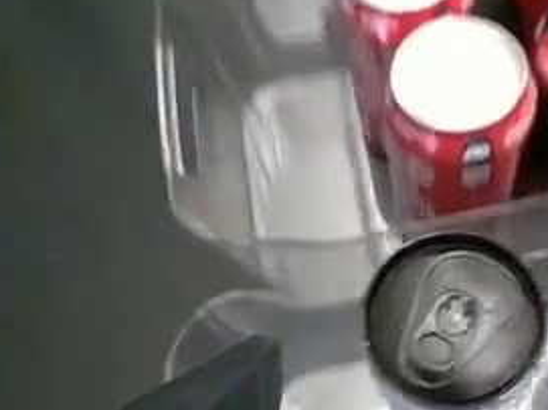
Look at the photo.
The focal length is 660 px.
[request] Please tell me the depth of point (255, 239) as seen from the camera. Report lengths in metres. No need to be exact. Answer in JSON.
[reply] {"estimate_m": 0.39}
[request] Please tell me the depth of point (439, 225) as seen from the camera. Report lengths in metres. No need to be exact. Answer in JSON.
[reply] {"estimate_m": 0.30}
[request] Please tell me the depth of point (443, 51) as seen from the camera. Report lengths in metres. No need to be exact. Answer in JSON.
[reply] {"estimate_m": 0.26}
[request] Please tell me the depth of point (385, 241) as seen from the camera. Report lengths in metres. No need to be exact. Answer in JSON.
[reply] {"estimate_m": 0.37}
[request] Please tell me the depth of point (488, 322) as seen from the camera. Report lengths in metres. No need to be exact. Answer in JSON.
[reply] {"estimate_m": 0.18}
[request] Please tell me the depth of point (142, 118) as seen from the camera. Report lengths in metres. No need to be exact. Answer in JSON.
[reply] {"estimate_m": 0.45}
